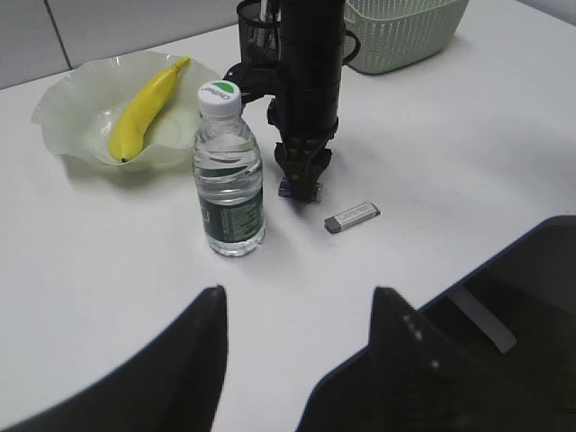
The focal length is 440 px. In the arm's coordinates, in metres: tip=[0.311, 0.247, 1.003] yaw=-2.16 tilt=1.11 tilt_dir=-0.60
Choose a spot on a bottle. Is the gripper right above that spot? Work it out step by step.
Bottle: at (227, 153)
Where the gripper would land: below the picture
Gap right in the picture ≈ -0.049 m
Gap up in the picture ≈ 0.202 m
Picture right, in the arm's axes = (cos(yaw), sin(yaw)) = (cos(-2.16), sin(-2.16)) = (-0.556, -0.831)
Picture up, in the arm's axes = (-sin(yaw), cos(yaw)) = (0.831, -0.556)
Move = gap right * picture right + gap up * picture up = -0.049 * (-0.556, -0.831) + 0.202 * (0.831, -0.556) = (0.195, -0.072) m
Target = tip + move = (0.311, 0.247) + (0.195, -0.072) = (0.506, 0.175) m
Distance to move = sqrt(0.195^2 + (-0.072)^2) = 0.208 m
Lined up (within 0.02 m)? 0.208 >= 0.02, so no
